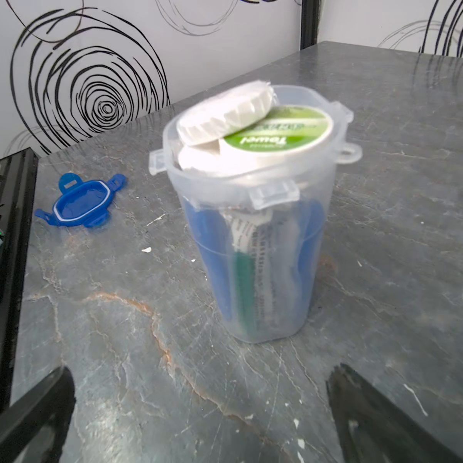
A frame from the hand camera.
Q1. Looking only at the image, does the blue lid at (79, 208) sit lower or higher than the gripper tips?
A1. higher

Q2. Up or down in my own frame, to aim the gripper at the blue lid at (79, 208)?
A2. down

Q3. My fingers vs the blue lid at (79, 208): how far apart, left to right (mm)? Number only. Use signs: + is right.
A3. -171

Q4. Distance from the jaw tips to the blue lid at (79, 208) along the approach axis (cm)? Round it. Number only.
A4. 27

